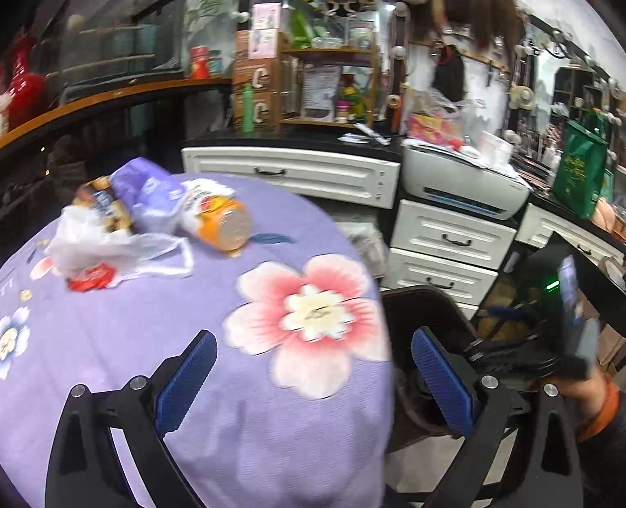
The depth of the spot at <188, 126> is 120cm.
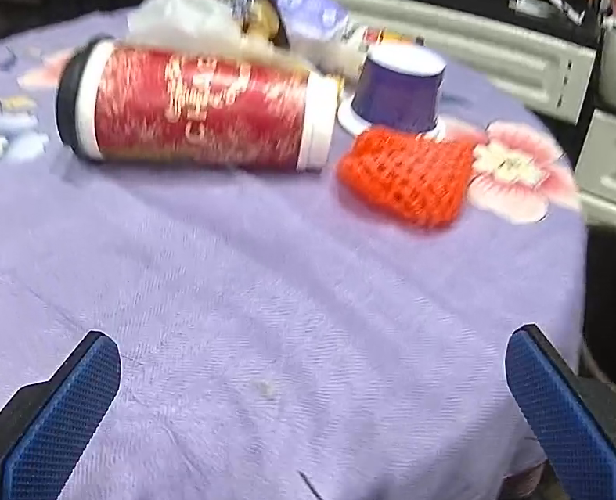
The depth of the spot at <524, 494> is 31cm.
